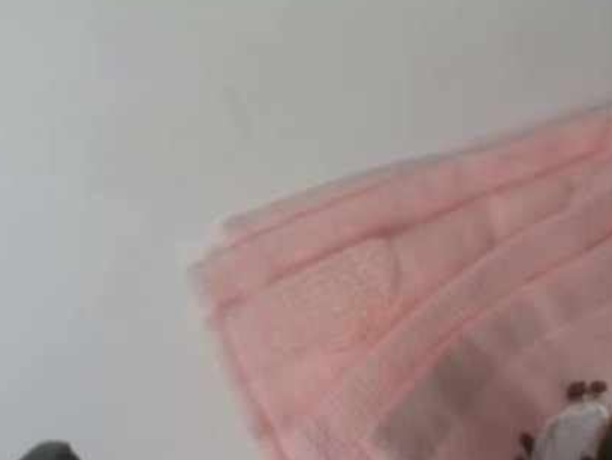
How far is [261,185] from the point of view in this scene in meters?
0.209

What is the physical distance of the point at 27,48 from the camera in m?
0.197

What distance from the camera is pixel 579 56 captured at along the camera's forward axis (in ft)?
0.658

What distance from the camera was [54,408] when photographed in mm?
217

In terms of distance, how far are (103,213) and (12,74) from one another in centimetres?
3.6

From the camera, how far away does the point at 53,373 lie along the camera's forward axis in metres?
0.215

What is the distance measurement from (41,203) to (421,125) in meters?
0.087

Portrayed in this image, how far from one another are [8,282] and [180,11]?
73 mm

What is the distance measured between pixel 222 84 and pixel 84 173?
0.037 metres

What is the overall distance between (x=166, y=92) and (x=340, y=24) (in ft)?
0.135

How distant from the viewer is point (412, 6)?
19.9cm

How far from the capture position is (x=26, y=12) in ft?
0.640

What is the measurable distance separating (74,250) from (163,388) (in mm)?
39

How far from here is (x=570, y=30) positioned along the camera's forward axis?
19.9cm

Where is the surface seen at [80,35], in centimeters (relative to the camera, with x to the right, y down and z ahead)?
(-4.9, -4.2, 19.7)

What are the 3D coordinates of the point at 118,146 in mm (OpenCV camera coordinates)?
(-42, -19, 204)

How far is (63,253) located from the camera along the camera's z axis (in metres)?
0.210

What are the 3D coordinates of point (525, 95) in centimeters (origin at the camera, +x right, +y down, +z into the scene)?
(4.8, -3.0, 20.2)
